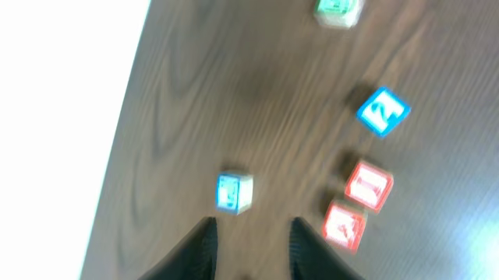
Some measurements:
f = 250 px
the blue-topped cube @ <383, 111> - width (cm): 3
the blue-topped cube @ <383, 111> distance from viewpoint (cm): 21
